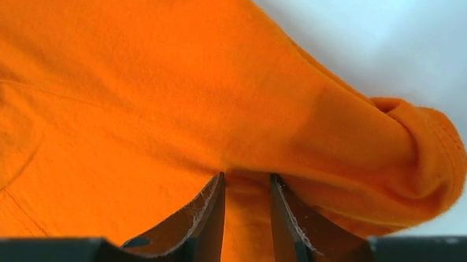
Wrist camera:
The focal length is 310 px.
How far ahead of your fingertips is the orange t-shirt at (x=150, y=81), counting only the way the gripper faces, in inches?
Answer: Approx. 1.4 inches.
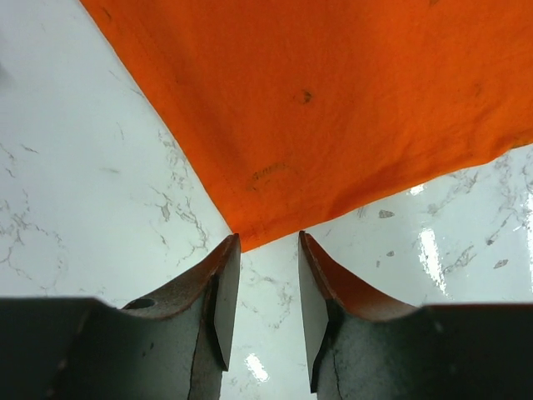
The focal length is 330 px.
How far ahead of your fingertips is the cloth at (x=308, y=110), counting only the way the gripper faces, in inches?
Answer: Approx. 2.9 inches.
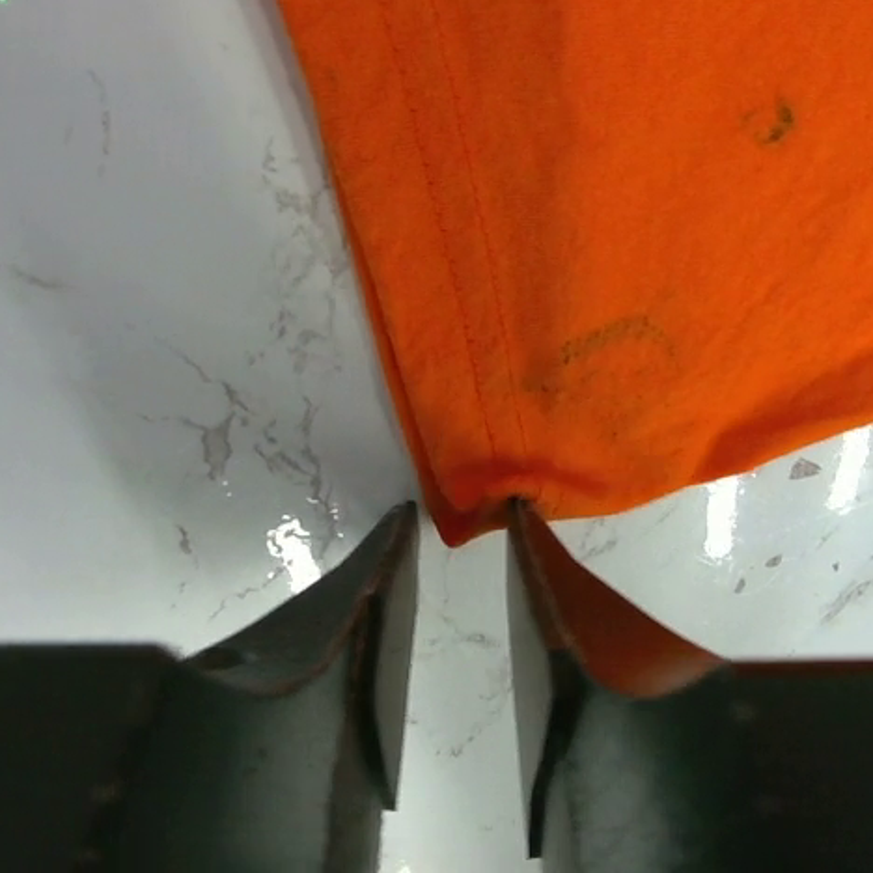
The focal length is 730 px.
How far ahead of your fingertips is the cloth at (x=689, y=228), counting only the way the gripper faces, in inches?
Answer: Approx. 1.2 inches.
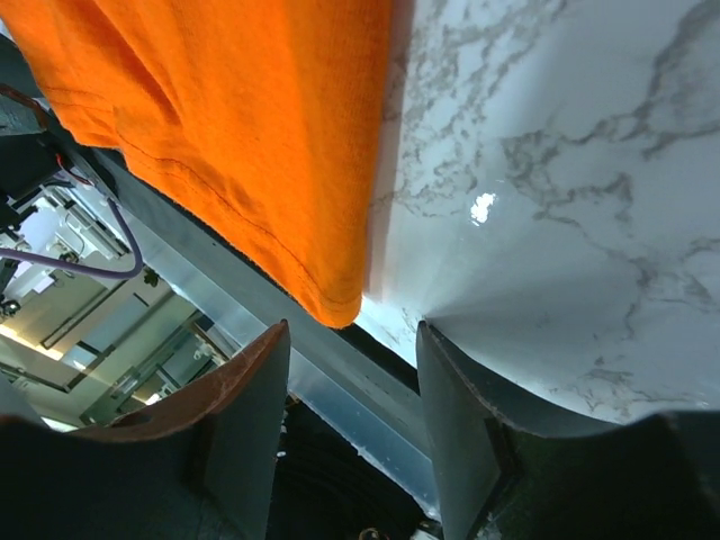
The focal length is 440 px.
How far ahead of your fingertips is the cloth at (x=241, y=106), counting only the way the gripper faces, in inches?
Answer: Approx. 1.1 inches.
